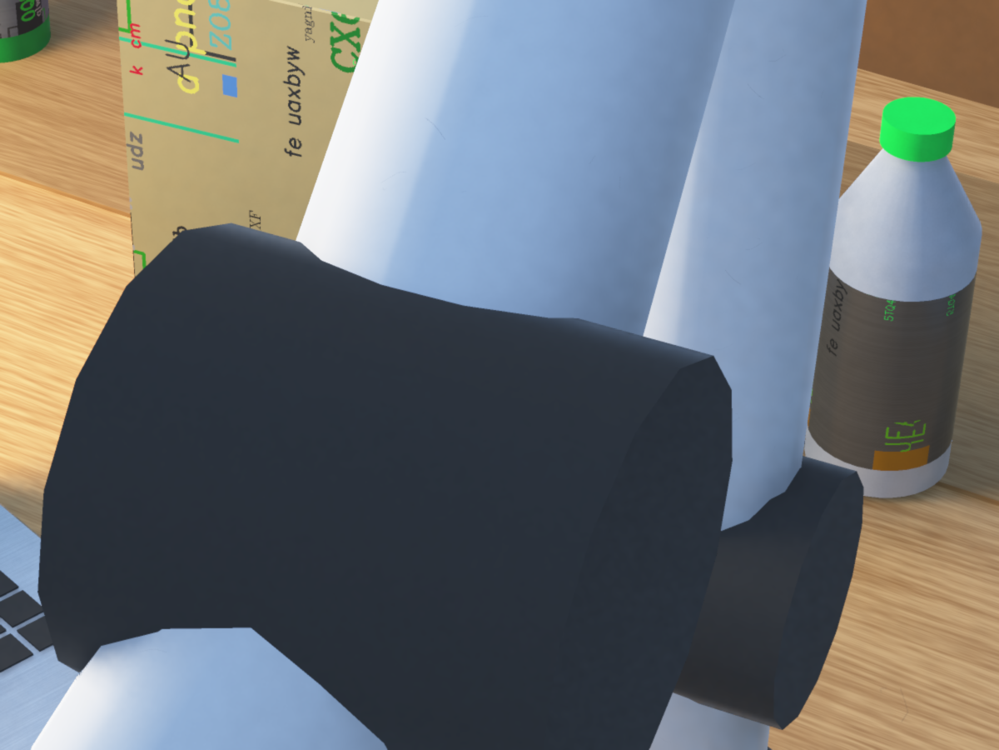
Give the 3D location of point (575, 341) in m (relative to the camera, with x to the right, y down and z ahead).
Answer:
(0.013, -0.006, 0.494)

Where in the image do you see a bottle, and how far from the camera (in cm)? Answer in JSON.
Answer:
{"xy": [897, 309], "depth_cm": 119.1}

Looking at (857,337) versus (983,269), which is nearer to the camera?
(857,337)

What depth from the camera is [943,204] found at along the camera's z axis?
117.8 cm

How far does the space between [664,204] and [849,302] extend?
2.189ft

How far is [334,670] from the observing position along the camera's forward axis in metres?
0.484

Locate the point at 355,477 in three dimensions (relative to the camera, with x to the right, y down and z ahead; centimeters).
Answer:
(-2.4, 1.7, 47.9)

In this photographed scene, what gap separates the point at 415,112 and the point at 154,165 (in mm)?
712

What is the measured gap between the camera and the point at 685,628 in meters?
0.541

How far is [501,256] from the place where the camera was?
51.1cm

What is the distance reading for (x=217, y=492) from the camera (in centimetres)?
48.6

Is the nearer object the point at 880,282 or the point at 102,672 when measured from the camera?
the point at 102,672

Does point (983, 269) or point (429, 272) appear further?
point (983, 269)

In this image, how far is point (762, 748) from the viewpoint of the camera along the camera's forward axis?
1.007 meters

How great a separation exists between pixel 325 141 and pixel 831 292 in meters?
0.223

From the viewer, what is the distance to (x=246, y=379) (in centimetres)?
49.1

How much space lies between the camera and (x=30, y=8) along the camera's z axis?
1.527 m
